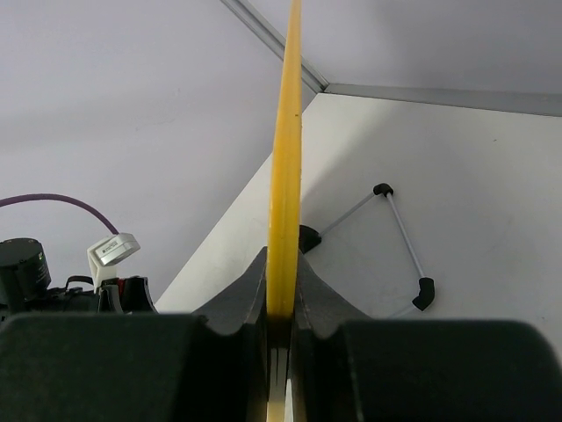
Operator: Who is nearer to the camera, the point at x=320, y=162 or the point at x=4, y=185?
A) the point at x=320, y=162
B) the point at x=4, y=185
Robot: A
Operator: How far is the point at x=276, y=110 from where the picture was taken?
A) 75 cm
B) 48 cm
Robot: A
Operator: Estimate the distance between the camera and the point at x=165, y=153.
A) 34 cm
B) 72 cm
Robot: B
